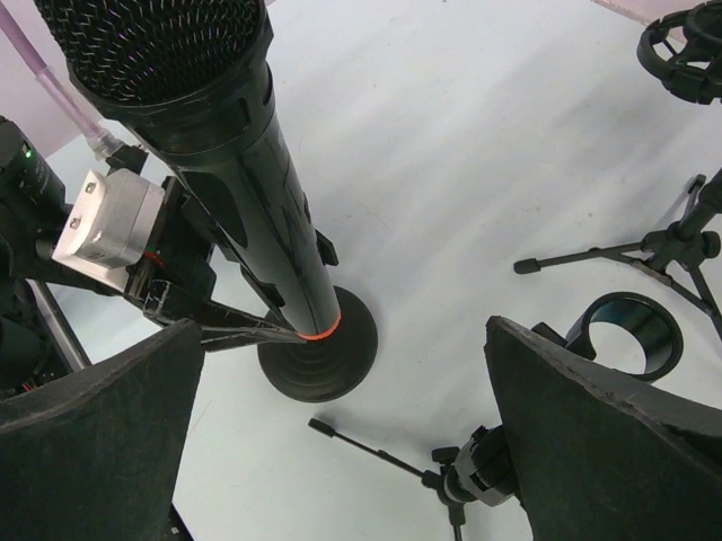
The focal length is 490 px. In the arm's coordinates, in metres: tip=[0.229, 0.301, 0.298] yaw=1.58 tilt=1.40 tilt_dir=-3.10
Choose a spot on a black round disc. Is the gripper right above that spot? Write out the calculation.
Black round disc: pixel (318, 369)
Going straight down, the gripper lands at: (406, 462)
Error right in the image ≈ -0.071 m
Error up in the image ≈ 0.078 m
Image right, in the arm's axes = (cos(yaw), sin(yaw)) = (cos(1.58), sin(1.58)) = (-0.009, 1.000)
Image up, in the arm's axes = (-sin(yaw), cos(yaw)) = (-1.000, -0.009)
Move = error right × image right + error up × image up = -0.071 × (-0.009, 1.000) + 0.078 × (-1.000, -0.009) = (-0.077, -0.072) m
New position = tip + move = (0.229, 0.301) + (-0.077, -0.072) = (0.152, 0.229) m
Distance to move = √((-0.077)² + (-0.072)²) = 0.105 m
Lined up (within 0.02 m)? 0.105 ≥ 0.02, so no
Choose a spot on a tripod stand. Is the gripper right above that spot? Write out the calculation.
Tripod stand: pixel (704, 73)
Going straight down, the gripper lands at: (406, 462)
Error right in the image ≈ 0.207 m
Error up in the image ≈ 0.192 m
Image right, in the arm's axes = (cos(yaw), sin(yaw)) = (cos(1.58), sin(1.58)) = (-0.009, 1.000)
Image up, in the arm's axes = (-sin(yaw), cos(yaw)) = (-1.000, -0.009)
Move = error right × image right + error up × image up = 0.207 × (-0.009, 1.000) + 0.192 × (-1.000, -0.009) = (-0.194, 0.205) m
New position = tip + move = (0.229, 0.301) + (-0.194, 0.205) = (0.035, 0.506) m
Distance to move = √((-0.194)² + 0.205²) = 0.282 m
Lined up (within 0.02 m)? 0.282 ≥ 0.02, so no
